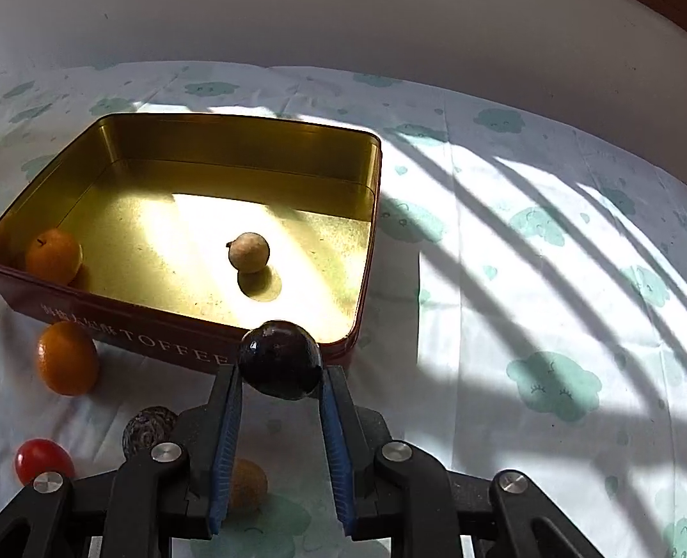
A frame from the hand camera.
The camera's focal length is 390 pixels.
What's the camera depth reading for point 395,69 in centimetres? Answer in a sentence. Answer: Along the camera's viewing axis, point 395,69 is 54.9 cm out.
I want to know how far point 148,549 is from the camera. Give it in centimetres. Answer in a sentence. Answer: Point 148,549 sits 4.4 cm from the camera.
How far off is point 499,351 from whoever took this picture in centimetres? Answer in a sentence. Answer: From the lens, point 499,351 is about 22.0 cm away.
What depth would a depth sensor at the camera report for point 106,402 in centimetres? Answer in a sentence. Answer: The camera sees point 106,402 at a depth of 17.2 cm.
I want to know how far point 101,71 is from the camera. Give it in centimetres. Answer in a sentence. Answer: The picture puts point 101,71 at a depth of 44.7 cm.
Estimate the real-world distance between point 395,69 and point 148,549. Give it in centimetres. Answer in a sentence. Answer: The direct distance between point 395,69 and point 148,549 works out to 63.5 cm.
